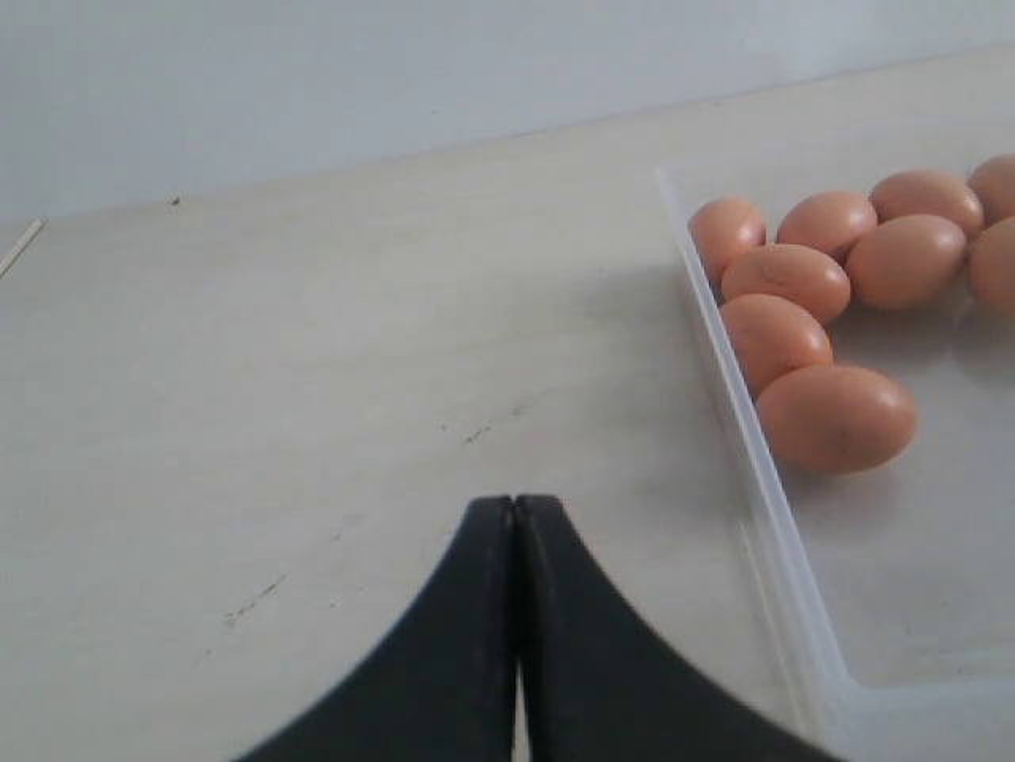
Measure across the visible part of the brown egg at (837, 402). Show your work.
Physical span ~ 4.1 cm
Edge pixels: (837, 365), (837, 473)
Span in the image = 473 - 365 = 108 px
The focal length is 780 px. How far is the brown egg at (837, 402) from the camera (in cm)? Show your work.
Distance from the camera = focal length * physical span / span in the image = 780 * 4.1 / 108 = 29.6 cm
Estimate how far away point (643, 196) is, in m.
0.539
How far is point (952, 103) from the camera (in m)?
0.580
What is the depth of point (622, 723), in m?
0.063
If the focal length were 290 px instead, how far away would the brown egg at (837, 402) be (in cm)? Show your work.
Distance from the camera = focal length * physical span / span in the image = 290 * 4.1 / 108 = 11.0 cm
